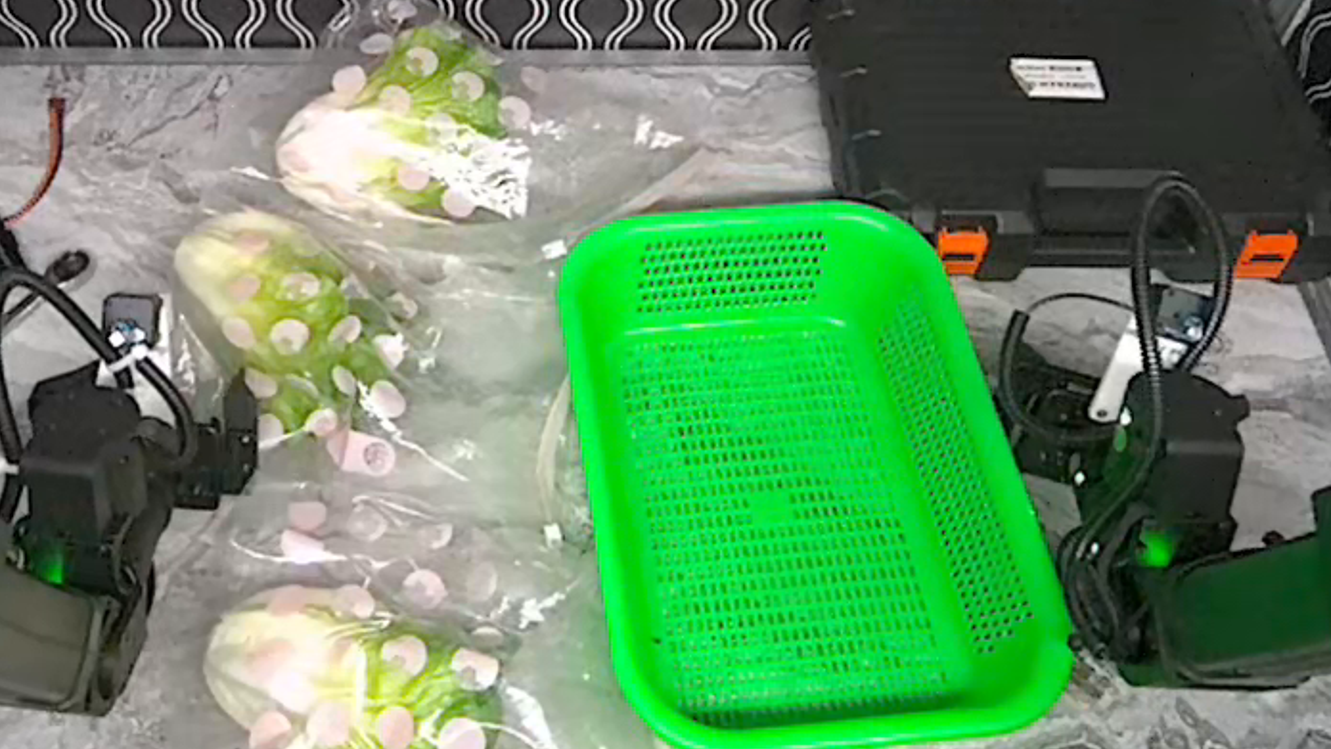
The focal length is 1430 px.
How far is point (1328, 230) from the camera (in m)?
1.025
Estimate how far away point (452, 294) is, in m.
1.072
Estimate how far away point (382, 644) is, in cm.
80.1
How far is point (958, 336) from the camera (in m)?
0.936
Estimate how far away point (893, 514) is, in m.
0.962
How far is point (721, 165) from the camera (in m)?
1.161
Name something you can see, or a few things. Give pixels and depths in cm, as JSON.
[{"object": "black tool case", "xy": [1037, 125], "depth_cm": 110.1}]
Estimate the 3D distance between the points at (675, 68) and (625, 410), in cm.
36.0
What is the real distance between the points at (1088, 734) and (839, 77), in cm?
50.9
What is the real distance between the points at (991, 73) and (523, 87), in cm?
36.7
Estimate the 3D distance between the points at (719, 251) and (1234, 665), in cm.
43.5
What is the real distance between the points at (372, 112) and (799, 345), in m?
0.362
